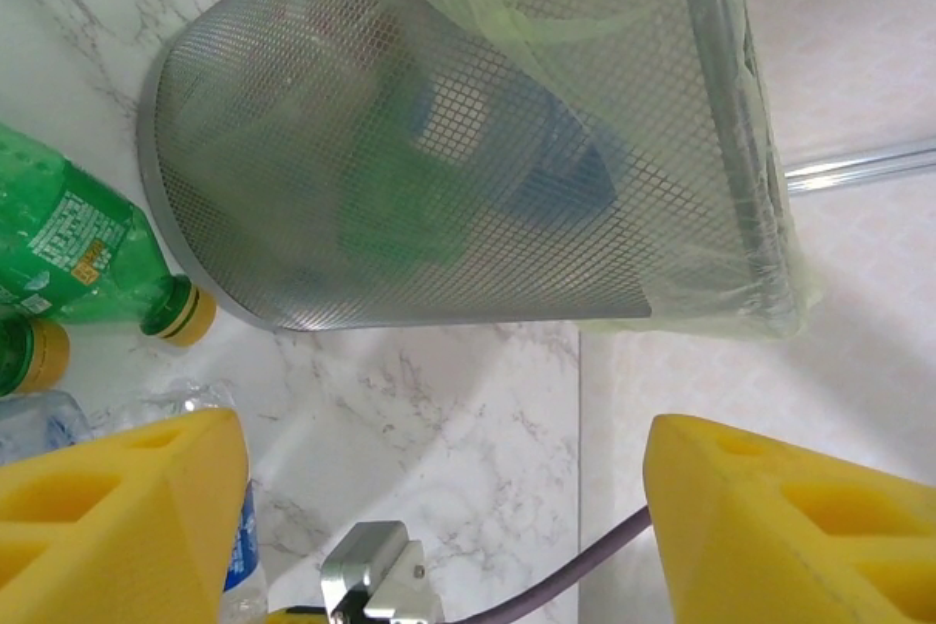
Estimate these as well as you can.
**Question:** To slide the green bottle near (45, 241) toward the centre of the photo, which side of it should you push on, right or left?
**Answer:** Left

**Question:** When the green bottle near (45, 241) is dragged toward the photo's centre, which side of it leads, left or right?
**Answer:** Right

